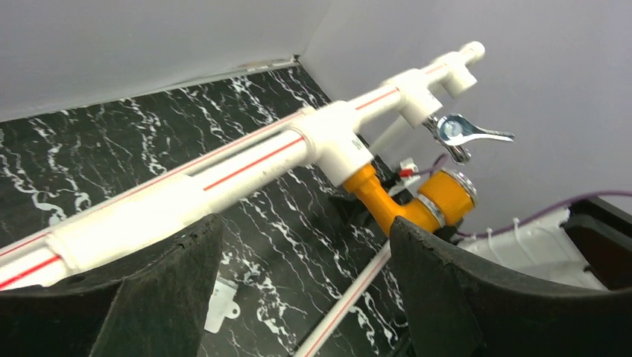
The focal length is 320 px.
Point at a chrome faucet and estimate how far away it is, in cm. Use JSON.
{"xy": [454, 132], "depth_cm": 34.2}
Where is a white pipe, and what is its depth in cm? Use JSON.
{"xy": [336, 314], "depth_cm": 58.2}
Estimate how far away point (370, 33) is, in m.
0.830
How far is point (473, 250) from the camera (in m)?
0.510
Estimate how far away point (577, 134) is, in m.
0.621
